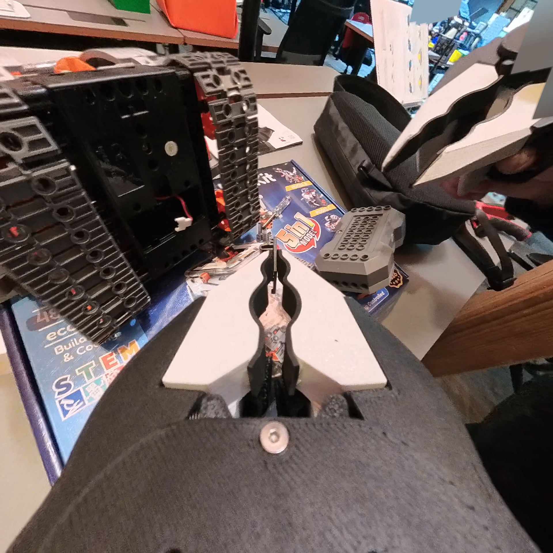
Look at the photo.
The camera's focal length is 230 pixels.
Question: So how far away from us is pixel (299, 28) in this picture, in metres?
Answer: ~1.448 metres.

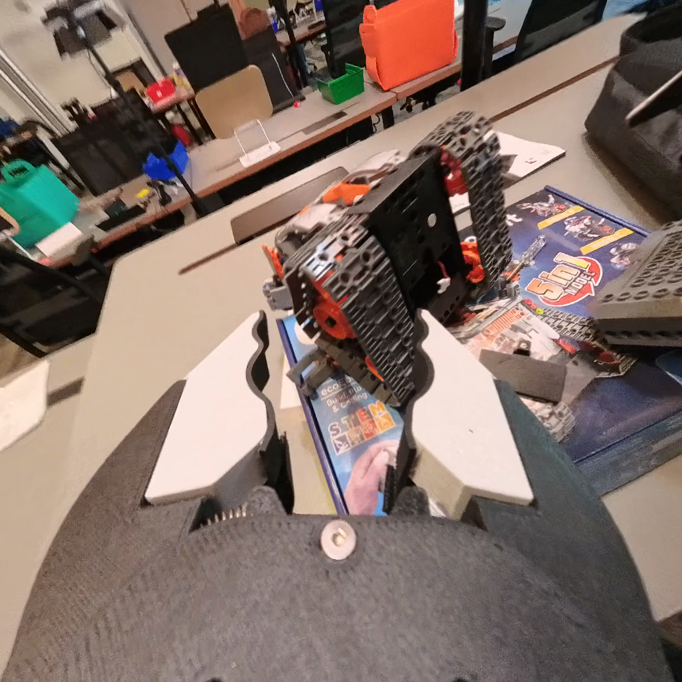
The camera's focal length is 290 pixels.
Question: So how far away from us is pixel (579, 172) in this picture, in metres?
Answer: ~0.384 metres.

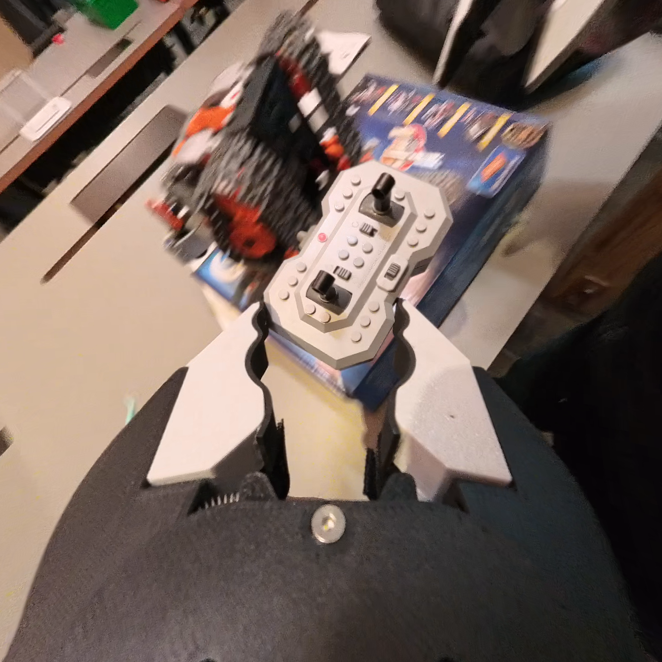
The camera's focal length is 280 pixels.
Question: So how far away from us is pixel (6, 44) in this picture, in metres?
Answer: ~1.078 metres.

